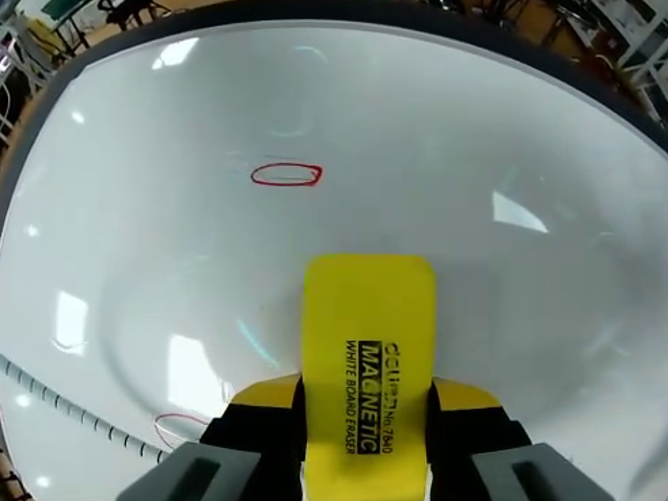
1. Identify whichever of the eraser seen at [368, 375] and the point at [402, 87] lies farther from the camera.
the point at [402, 87]
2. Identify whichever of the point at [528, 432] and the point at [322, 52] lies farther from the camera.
the point at [322, 52]
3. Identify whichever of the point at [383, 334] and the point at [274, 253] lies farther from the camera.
the point at [274, 253]
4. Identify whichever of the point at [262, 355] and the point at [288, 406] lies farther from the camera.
the point at [262, 355]
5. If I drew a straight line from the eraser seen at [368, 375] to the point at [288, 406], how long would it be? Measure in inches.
1.1 inches
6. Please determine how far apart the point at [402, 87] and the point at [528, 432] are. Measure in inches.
8.7 inches
